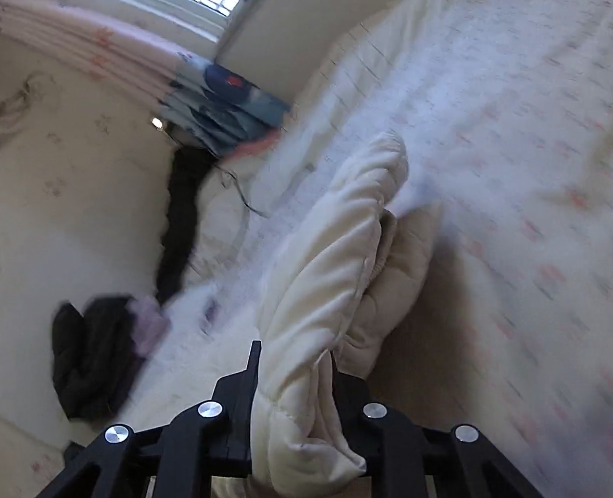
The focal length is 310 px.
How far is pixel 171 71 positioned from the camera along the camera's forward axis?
0.902 metres

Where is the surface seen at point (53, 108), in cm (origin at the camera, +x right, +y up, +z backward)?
(-133.7, 80.5, -111.1)

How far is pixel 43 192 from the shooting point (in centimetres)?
100.5

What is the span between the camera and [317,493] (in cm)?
6.2

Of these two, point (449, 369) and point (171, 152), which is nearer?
point (449, 369)

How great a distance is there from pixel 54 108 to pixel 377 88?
1.635 meters

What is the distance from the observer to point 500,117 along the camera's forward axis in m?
0.255

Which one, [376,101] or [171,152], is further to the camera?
[171,152]

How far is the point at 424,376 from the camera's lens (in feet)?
0.688

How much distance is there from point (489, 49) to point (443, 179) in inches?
9.63

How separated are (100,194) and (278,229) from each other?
1.034 meters

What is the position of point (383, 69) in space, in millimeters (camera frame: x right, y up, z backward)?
(182, 414, -609)

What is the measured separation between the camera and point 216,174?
108.6 centimetres

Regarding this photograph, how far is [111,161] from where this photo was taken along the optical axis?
4.195 ft

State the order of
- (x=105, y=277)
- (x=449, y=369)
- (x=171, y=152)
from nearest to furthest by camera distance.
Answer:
(x=449, y=369) < (x=105, y=277) < (x=171, y=152)

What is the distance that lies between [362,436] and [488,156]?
28.3 cm

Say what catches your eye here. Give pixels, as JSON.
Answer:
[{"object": "bed", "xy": [562, 197]}]

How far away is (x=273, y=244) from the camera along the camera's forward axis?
68.6 centimetres
